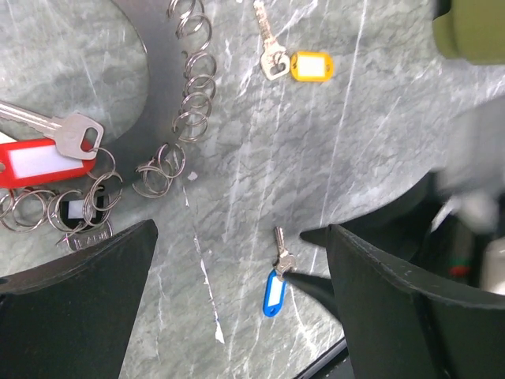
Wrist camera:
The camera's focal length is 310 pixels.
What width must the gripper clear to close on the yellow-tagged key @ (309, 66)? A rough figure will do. ~2 cm
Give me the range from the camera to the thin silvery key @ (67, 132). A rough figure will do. ~16 cm
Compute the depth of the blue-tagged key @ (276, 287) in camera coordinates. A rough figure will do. ~28 cm
